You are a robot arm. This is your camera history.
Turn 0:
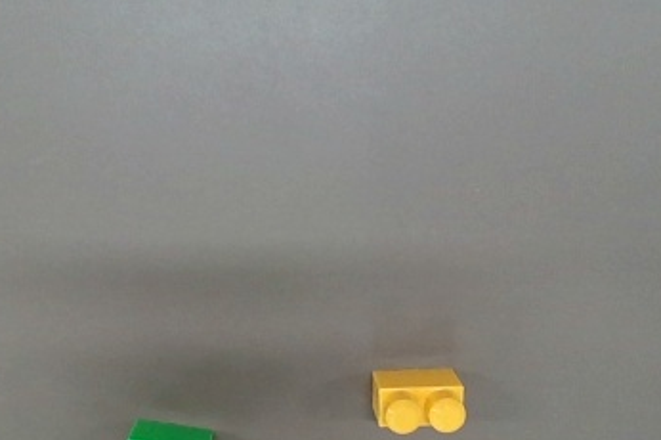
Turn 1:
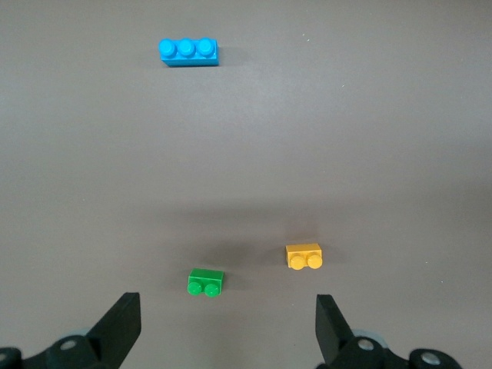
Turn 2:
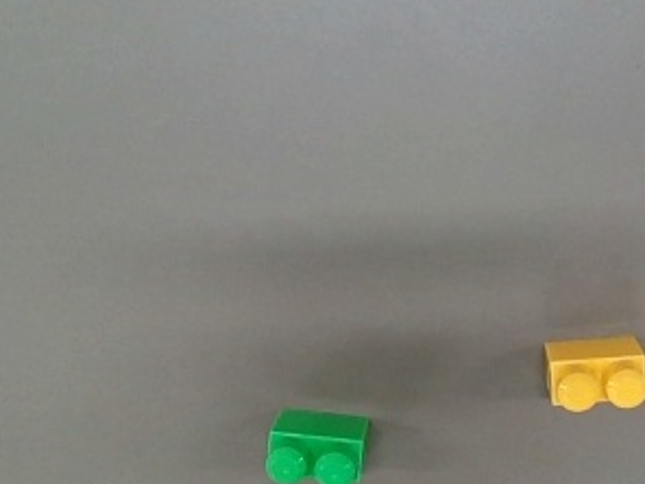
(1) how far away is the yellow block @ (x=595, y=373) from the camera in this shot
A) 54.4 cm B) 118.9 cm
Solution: A
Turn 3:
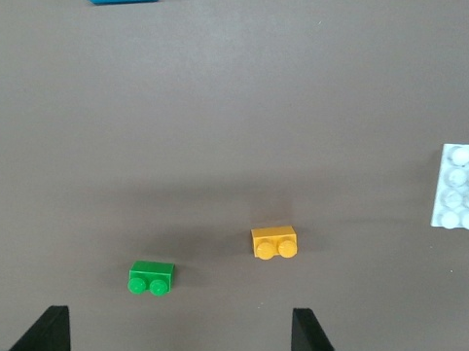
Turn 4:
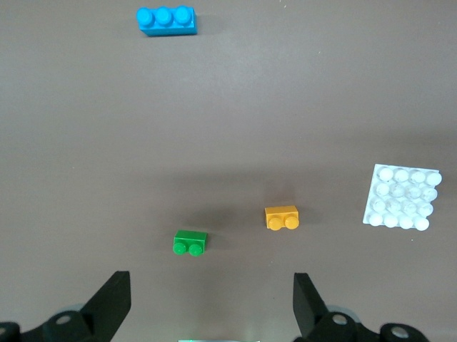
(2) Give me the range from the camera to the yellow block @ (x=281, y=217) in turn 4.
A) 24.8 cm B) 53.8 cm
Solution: B
